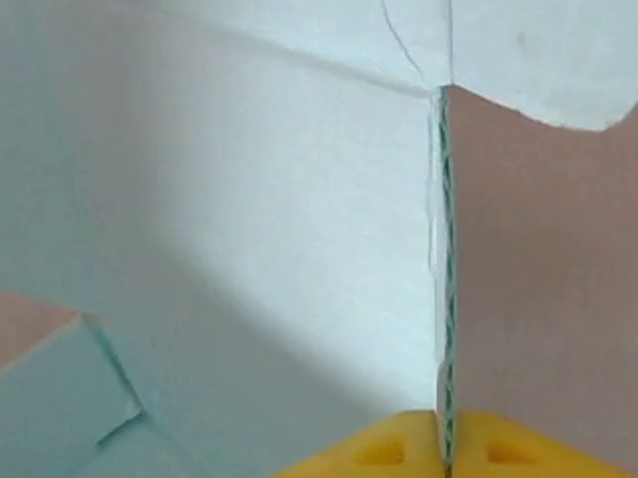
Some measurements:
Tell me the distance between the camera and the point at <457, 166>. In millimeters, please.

237 mm

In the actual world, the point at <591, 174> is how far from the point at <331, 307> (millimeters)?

121 mm

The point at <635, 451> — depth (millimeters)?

197 mm

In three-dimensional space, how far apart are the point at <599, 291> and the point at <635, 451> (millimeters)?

42 mm

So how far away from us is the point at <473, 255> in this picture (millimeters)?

228 mm

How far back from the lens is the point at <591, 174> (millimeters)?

217 mm

